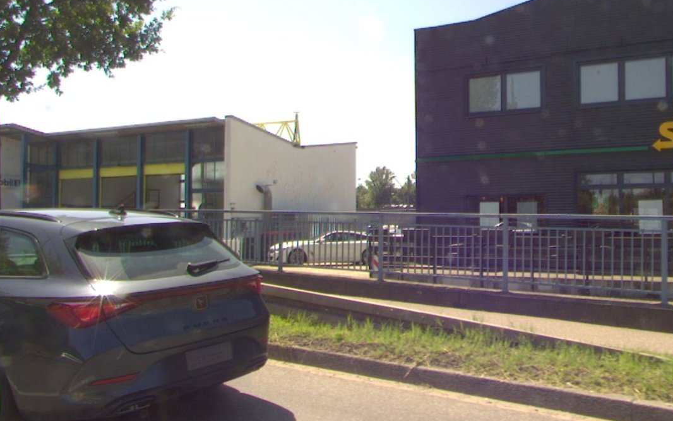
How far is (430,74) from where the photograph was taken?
18602 millimetres

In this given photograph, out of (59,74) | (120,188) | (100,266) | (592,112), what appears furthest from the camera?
(120,188)

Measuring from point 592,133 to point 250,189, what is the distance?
698 inches

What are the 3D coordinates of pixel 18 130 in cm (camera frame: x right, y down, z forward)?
(-1592, -393, 3437)

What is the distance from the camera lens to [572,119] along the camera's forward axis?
1617 centimetres

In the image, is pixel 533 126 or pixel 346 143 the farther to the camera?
pixel 346 143

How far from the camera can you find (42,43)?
11.3 meters

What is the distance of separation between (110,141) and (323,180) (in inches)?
427

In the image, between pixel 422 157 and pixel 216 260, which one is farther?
pixel 422 157

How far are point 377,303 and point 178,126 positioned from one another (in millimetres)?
23112

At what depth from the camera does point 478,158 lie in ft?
57.9

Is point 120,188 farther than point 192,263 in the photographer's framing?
Yes

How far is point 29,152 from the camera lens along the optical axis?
34140 millimetres

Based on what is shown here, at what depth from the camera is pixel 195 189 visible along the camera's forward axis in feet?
98.9

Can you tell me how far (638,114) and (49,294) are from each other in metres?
15.0

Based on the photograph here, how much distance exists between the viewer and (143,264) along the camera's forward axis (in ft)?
13.8

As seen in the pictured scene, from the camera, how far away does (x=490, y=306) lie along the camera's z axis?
335 inches

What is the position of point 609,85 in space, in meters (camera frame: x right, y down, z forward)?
(7.32, -3.24, 15.72)

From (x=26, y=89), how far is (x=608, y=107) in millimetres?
13116

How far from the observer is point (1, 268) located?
442 centimetres

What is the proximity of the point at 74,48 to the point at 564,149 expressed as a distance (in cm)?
1175

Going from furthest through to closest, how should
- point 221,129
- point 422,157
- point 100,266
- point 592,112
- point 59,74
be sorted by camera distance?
1. point 221,129
2. point 422,157
3. point 592,112
4. point 59,74
5. point 100,266

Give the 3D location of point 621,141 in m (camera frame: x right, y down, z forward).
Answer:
(7.52, -1.73, 15.42)
